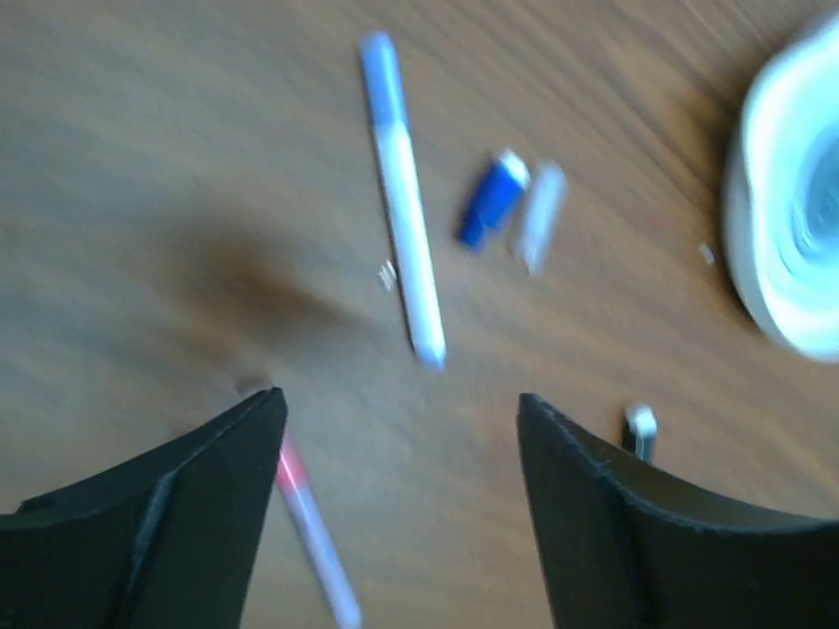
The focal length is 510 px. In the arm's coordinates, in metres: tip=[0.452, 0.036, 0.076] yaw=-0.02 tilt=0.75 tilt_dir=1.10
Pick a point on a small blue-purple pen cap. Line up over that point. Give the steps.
Small blue-purple pen cap: at (380, 62)
Where the gripper would land: (346, 353)
Offset right in the image ≈ 0.012 m
Offset up in the image ≈ 0.107 m
Image right, in the arm's axes = (cos(yaw), sin(yaw)) = (cos(-0.02), sin(-0.02)) = (1.000, -0.020)
Image up, in the arm's axes = (-sin(yaw), cos(yaw)) = (0.020, 1.000)
Move = offset right × image right + offset up × image up = 0.012 × (1.000, -0.020) + 0.107 × (0.020, 1.000) = (0.014, 0.107) m
Target = tip + move = (0.452, 0.036) + (0.014, 0.107) = (0.466, 0.143) m
Distance to move = √(0.014² + 0.107²) = 0.108 m
Lined up to begin with (within 0.02 m)? 0.108 ≥ 0.02, so no
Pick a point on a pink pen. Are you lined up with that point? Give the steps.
Pink pen: at (292, 481)
Where the gripper would land: (346, 353)
Offset right in the image ≈ -0.023 m
Offset up in the image ≈ -0.048 m
Image right, in the arm's axes = (cos(yaw), sin(yaw)) = (cos(-0.02), sin(-0.02)) = (1.000, -0.020)
Image up, in the arm's axes = (-sin(yaw), cos(yaw)) = (0.020, 1.000)
Move = offset right × image right + offset up × image up = -0.023 × (1.000, -0.020) + (-0.048) × (0.020, 1.000) = (-0.024, -0.048) m
Target = tip + move = (0.452, 0.036) + (-0.024, -0.048) = (0.428, -0.012) m
Distance to move = √((-0.024)² + (-0.048)²) = 0.054 m
Lined up (within 0.02 m)? 0.054 ≥ 0.02, so no
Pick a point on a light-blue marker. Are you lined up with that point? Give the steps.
Light-blue marker: at (388, 117)
Where the gripper would land: (346, 353)
Offset right in the image ≈ 0.014 m
Offset up in the image ≈ 0.089 m
Image right, in the arm's axes = (cos(yaw), sin(yaw)) = (cos(-0.02), sin(-0.02)) = (1.000, -0.020)
Image up, in the arm's axes = (-sin(yaw), cos(yaw)) = (0.020, 1.000)
Move = offset right × image right + offset up × image up = 0.014 × (1.000, -0.020) + 0.089 × (0.020, 1.000) = (0.016, 0.089) m
Target = tip + move = (0.452, 0.036) + (0.016, 0.089) = (0.468, 0.125) m
Distance to move = √(0.016² + 0.089²) = 0.090 m
Lined up (within 0.02 m)? 0.090 ≥ 0.02, so no
